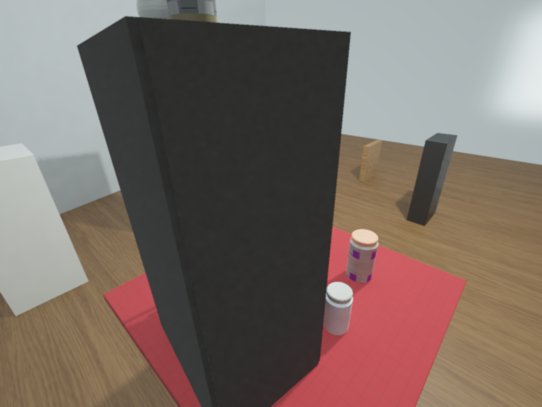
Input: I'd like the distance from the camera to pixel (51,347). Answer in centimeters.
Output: About 142.6 centimetres.
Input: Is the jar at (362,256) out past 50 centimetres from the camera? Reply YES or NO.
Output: YES.
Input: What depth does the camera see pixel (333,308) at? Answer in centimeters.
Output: That's 59.6 centimetres.
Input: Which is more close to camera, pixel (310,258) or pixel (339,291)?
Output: Pixel (310,258), I think.
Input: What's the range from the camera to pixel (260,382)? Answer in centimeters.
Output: 44.9 centimetres from the camera.
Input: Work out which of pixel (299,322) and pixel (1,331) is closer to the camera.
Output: Closer: pixel (299,322)
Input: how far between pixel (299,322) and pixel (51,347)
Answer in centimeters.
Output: I'd say 164.1 centimetres.
